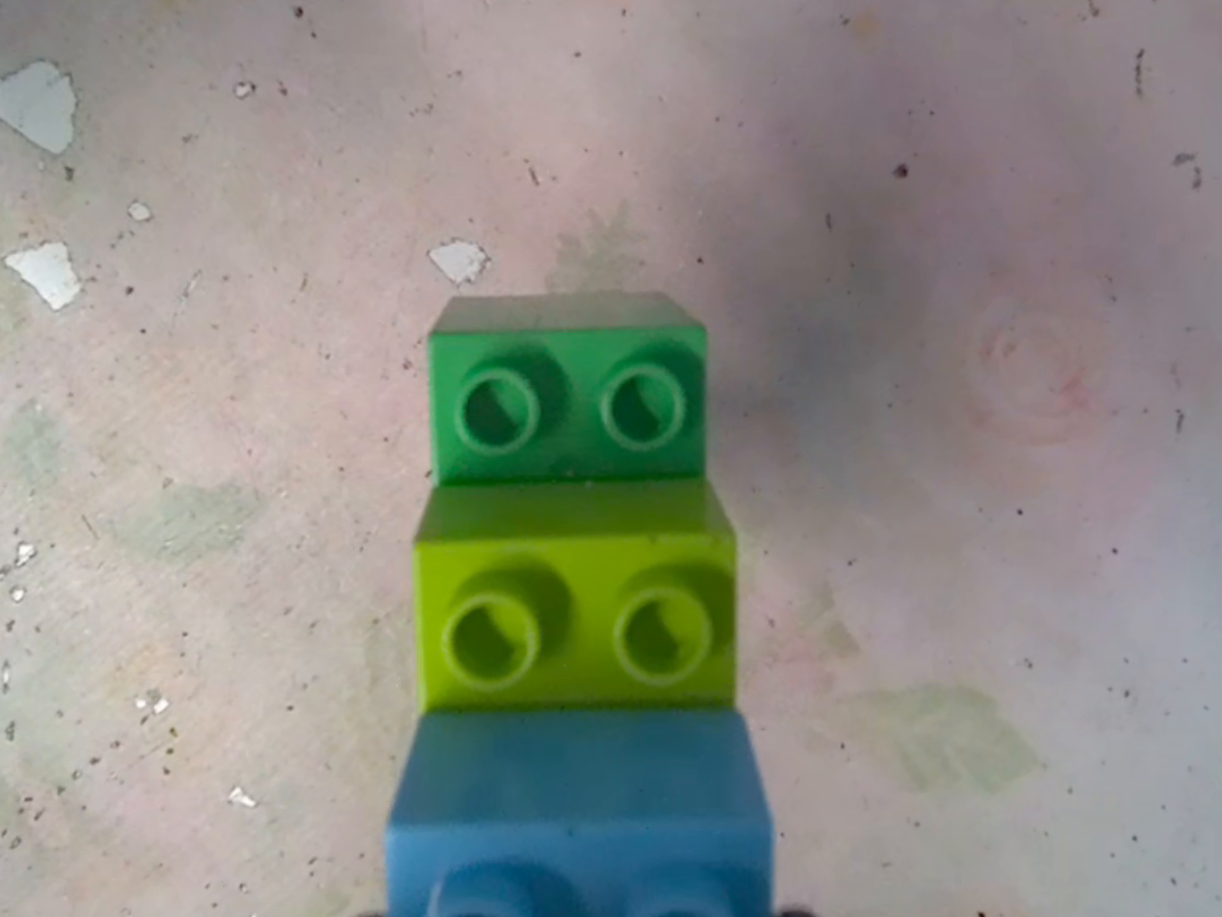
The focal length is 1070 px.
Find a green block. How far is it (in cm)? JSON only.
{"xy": [570, 581], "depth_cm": 9.9}
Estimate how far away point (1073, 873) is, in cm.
28.8
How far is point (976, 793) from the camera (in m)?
0.28
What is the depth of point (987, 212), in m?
0.26
